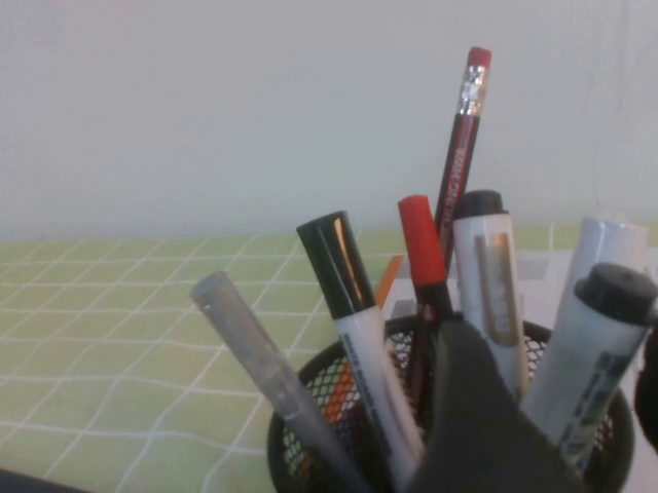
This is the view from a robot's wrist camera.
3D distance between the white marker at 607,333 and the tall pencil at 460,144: 3 inches
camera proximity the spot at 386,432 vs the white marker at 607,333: The white marker at 607,333
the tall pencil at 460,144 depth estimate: 8 inches
